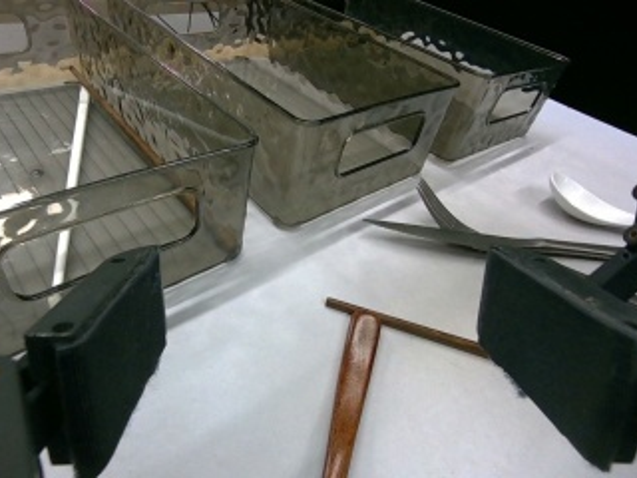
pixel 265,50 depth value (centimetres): 47.8
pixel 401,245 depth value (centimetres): 28.6
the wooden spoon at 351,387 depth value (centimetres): 19.3
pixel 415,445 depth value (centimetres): 18.7
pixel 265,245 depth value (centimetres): 26.2
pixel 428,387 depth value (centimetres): 21.1
